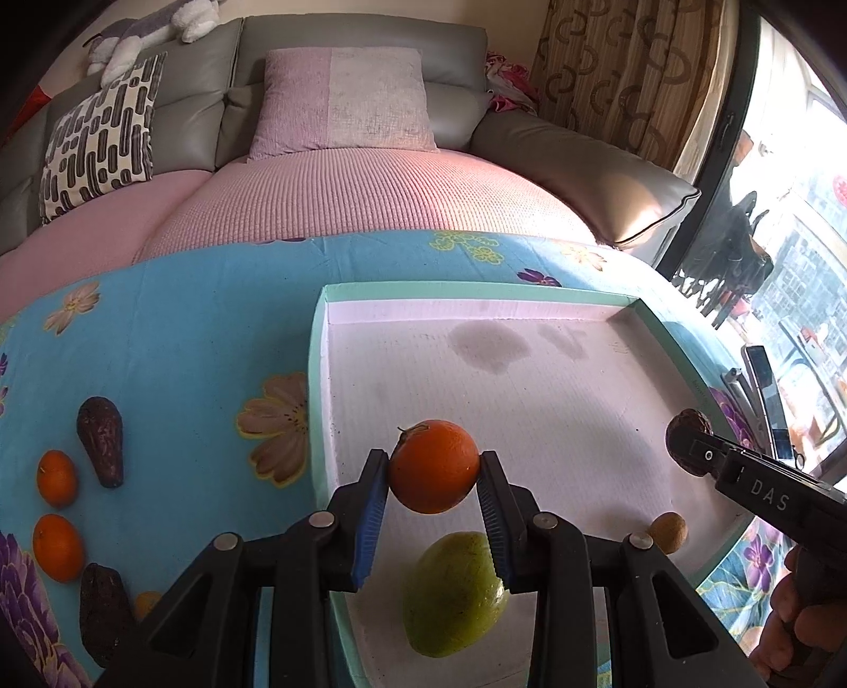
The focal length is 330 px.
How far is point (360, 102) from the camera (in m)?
0.492
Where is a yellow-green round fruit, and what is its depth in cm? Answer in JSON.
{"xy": [454, 598], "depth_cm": 8.9}
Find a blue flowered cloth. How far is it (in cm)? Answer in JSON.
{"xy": [195, 342], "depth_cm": 18.4}
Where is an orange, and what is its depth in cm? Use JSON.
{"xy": [433, 467], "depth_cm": 10.5}
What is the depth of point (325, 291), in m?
0.191
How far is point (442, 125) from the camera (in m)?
0.704
